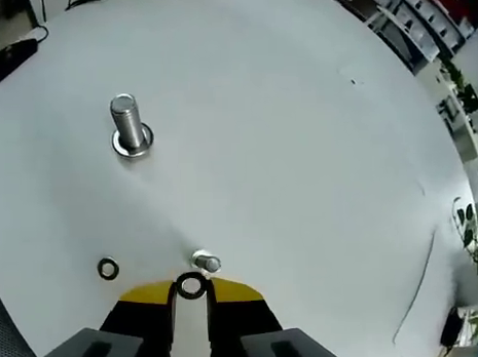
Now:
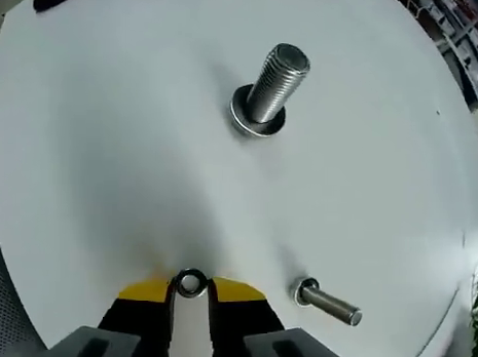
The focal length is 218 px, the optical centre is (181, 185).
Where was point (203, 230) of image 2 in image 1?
[110, 229]
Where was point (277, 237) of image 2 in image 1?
[166, 226]
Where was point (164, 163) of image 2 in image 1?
[81, 189]
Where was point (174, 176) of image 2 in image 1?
[87, 197]
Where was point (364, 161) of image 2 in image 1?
[248, 150]
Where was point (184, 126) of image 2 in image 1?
[91, 162]
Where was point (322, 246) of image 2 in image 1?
[212, 228]
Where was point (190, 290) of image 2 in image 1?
[110, 274]
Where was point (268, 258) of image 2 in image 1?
[163, 243]
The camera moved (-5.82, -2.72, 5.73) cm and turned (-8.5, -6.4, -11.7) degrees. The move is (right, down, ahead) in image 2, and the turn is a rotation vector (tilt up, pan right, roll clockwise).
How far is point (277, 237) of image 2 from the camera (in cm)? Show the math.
In image 1: (166, 226)
Lens distortion: too large to triangulate
Estimated depth ≈ 12.9 cm
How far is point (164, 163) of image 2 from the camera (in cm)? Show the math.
In image 1: (81, 189)
Lens distortion: too large to triangulate
Estimated depth ≈ 13.8 cm
